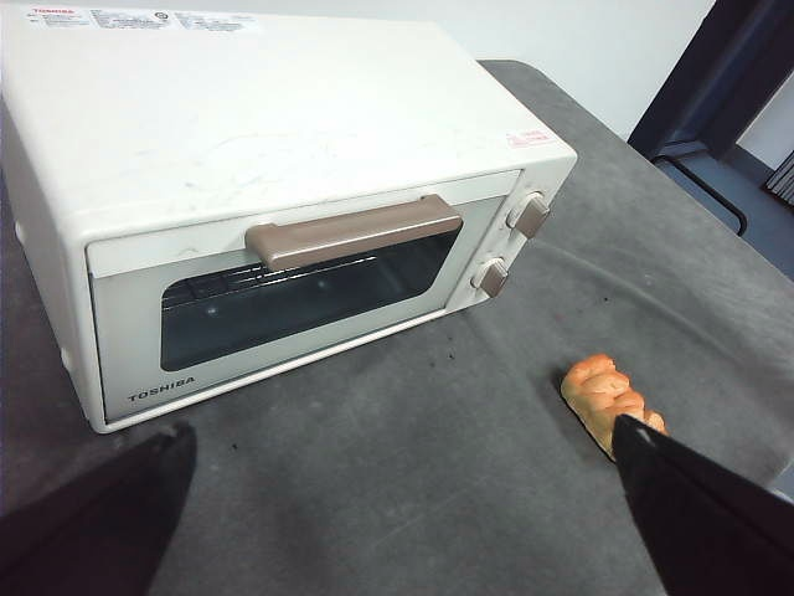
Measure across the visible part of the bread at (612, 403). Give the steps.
Real size ≈ 5.6 cm
Edge pixels: (584, 427), (633, 388)
Size in the image = √((633 − 584)² + (427 − 388)²) = 63 px
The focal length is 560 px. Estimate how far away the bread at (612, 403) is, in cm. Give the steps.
Distance = focal length × real size / size in the image = 560 × 5.6 / 63 = 49.8 cm
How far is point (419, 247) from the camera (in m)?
0.468
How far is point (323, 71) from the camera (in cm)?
39.2
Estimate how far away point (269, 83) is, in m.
0.360
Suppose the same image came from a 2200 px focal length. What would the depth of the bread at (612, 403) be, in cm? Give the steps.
Distance = focal length × real size / size in the image = 2200 × 5.6 / 63 = 195.6 cm
